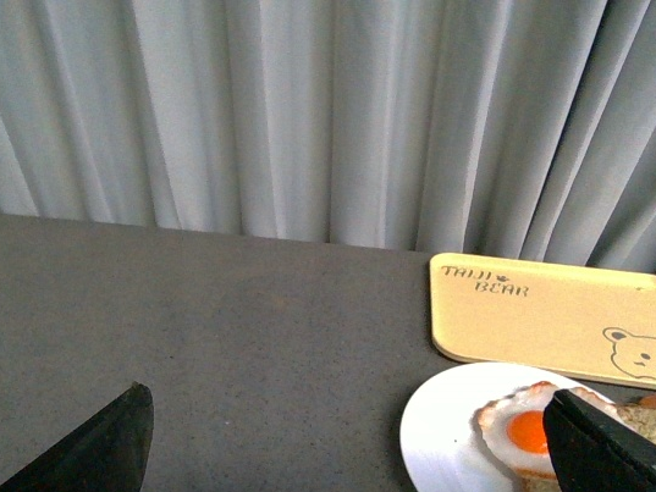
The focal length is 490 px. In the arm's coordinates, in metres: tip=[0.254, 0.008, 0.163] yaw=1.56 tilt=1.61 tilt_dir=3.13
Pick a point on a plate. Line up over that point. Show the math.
Plate: at (448, 453)
Where the gripper would land: below the image
Gap right in the image ≈ 0.116 m
Gap up in the image ≈ 0.205 m
Image right, in the arm's axes = (cos(yaw), sin(yaw)) = (cos(1.56), sin(1.56)) = (0.011, 1.000)
Image up, in the arm's axes = (-sin(yaw), cos(yaw)) = (-1.000, 0.011)
Move = gap right · image right + gap up · image up = 0.116 · (0.011, 1.000) + 0.205 · (-1.000, 0.011) = (-0.204, 0.118) m
Goal = tip + move = (0.254, 0.008) + (-0.204, 0.118) = (0.050, 0.126) m
Distance to move = √((-0.204)² + 0.118²) = 0.236 m
Lined up to begin with (within 0.02 m)? 0.236 ≥ 0.02, so no
